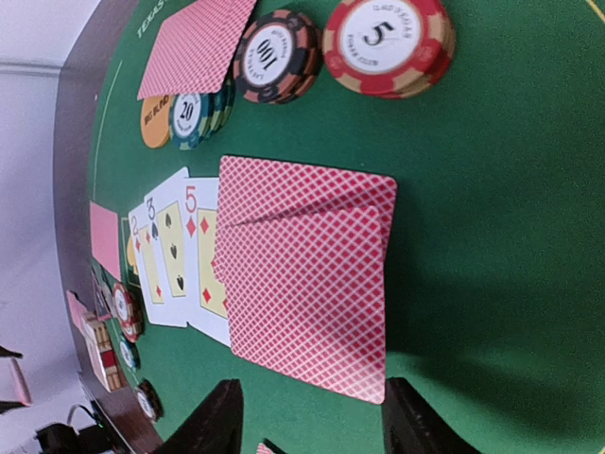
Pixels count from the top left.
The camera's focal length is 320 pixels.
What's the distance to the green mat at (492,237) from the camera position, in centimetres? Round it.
The green mat at (492,237) sits about 8 cm away.
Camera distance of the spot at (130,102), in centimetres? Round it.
Approximately 22 cm.
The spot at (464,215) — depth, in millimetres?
87 mm, roughly.
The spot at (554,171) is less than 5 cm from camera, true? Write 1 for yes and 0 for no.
0
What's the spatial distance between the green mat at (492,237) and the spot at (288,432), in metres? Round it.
Roughly 0.13 m in a straight line.
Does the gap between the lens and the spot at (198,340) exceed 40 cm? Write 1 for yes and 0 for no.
0
